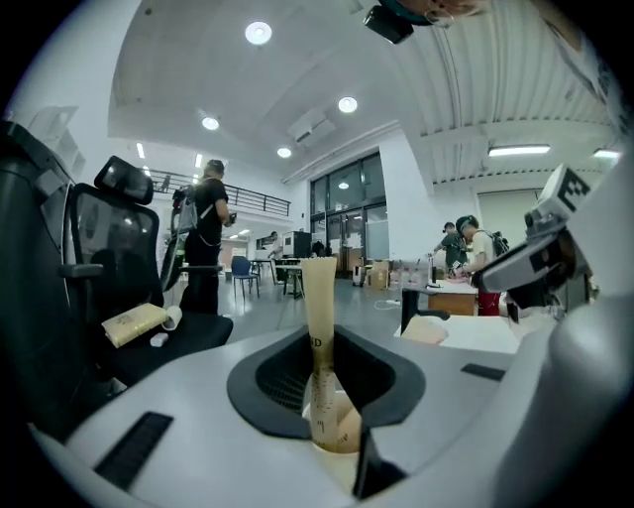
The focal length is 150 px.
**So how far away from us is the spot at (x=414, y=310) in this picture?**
0.32 m

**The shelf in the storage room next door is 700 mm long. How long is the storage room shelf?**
The storage room shelf is 700 mm long.

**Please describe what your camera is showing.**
A wide fisheye view of a bright, white indoor space shows a long cream-coloured item in front of the gripper, a black mesh office chair on the left, and several people standing farther back.

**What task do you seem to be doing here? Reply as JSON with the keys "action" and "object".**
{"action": "holding or handling", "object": "long cream-coloured item with dark printed marks"}

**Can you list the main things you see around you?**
Office chair, people, tables, boxes, ceiling lights, glass doors

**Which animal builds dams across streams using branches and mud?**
The beaver

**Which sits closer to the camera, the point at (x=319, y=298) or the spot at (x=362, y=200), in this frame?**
the point at (x=319, y=298)

